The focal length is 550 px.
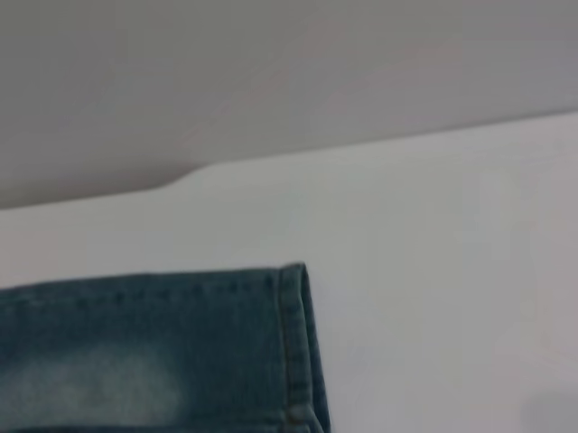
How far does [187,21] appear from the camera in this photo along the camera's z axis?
0.41 m

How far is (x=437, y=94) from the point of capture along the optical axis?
1.513 ft

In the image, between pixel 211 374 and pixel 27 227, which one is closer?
pixel 211 374

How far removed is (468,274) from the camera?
1.289 feet

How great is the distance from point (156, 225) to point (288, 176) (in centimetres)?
12.6

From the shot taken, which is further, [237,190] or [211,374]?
[237,190]

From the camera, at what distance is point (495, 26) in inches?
16.00

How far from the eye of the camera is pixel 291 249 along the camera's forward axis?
43.7cm

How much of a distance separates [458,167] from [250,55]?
0.646 ft

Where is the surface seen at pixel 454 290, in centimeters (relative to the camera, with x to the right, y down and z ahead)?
(11.2, 5.1, 38.6)

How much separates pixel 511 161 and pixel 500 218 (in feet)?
0.21

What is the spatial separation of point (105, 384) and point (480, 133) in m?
0.37

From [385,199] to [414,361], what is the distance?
14.8 cm

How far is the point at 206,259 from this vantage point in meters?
0.45

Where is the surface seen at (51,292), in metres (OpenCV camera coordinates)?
(-0.197, 0.061, 0.447)

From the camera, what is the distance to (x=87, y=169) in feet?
1.75

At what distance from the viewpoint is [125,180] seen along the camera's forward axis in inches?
21.55

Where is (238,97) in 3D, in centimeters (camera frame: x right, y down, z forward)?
(-4.8, -10.3, 46.8)

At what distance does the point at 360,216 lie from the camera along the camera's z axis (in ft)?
1.47

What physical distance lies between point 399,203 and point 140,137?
0.794 feet
